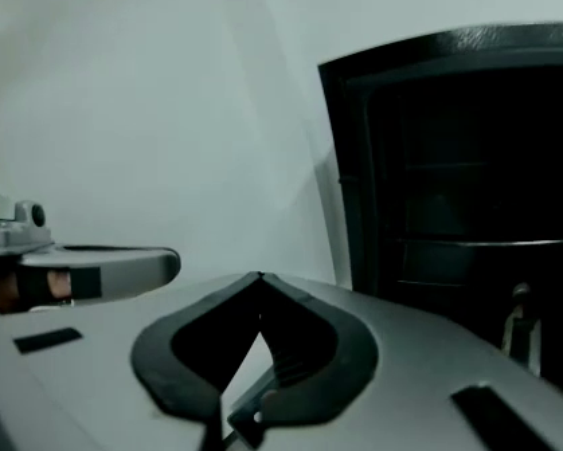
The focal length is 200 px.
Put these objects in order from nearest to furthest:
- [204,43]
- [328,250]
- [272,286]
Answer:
[272,286]
[204,43]
[328,250]

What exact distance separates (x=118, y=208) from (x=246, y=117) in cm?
40.2

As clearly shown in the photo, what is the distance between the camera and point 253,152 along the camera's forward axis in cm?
54.9

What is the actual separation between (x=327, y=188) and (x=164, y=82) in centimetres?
51.6

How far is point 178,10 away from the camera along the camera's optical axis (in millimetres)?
269

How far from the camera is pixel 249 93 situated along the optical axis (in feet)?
1.590

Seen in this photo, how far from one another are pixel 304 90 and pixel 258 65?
145 millimetres

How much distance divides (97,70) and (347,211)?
471mm

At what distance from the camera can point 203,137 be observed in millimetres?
419

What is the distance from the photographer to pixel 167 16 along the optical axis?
10.20 inches

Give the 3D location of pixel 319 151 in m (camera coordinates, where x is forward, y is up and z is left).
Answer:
(0.542, 0.207, -0.110)

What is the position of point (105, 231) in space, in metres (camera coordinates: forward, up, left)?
(0.295, -0.027, 0.313)

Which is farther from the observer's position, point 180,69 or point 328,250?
point 328,250

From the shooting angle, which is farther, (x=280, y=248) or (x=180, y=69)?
(x=280, y=248)

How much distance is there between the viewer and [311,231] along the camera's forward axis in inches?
25.92

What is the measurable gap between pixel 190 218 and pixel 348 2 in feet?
2.041

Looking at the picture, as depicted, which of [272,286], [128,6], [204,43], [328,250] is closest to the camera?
[272,286]

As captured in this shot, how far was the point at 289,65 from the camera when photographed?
0.399 metres

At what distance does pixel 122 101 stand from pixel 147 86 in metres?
0.062

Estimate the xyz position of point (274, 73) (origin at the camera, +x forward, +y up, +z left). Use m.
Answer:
(0.420, 0.384, 0.011)

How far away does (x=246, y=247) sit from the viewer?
0.581m

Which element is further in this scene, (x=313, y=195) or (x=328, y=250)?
(x=328, y=250)

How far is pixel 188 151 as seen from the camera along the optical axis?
39.8cm
